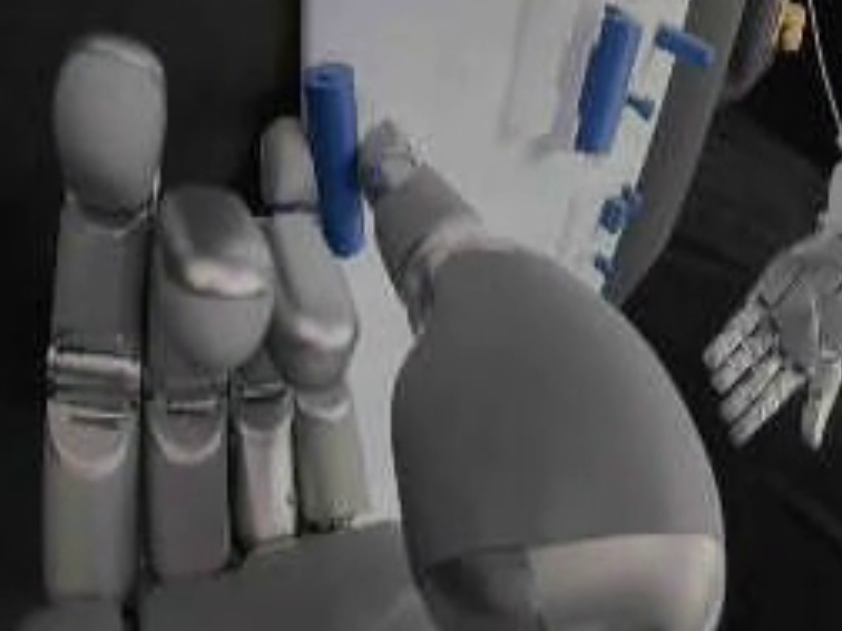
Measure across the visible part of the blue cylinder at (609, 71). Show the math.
Actual span ~ 5.8 cm
Edge pixels: (590, 151), (624, 15)
Span in pixels = sqrt((624 - 590)**2 + (151 - 15)**2) = 140 px
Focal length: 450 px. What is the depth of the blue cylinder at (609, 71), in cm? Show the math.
Depth = focal length * actual span / span in pixels = 450 * 5.8 / 140 = 18.6 cm
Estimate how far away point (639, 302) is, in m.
1.216
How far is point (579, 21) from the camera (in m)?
0.210
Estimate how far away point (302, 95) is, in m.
0.121
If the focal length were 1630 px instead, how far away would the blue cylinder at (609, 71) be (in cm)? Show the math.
Depth = focal length * actual span / span in pixels = 1630 * 5.8 / 140 = 67.5 cm
